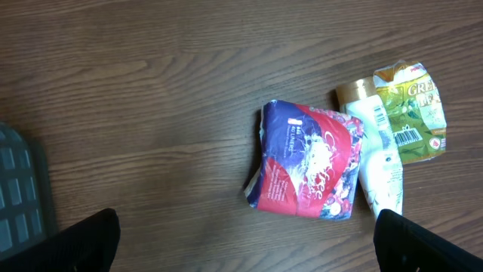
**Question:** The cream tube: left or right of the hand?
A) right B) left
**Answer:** A

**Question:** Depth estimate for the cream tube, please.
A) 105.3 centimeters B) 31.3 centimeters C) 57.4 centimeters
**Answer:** B

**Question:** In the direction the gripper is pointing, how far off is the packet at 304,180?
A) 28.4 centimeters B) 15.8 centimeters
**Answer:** B

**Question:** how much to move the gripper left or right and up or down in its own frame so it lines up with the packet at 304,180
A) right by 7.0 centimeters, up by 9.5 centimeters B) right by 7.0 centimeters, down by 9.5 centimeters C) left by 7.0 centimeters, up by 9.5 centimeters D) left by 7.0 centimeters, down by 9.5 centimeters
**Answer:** B

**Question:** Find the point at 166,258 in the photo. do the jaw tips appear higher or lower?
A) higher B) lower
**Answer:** A

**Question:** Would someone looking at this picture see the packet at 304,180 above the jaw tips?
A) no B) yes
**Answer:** B

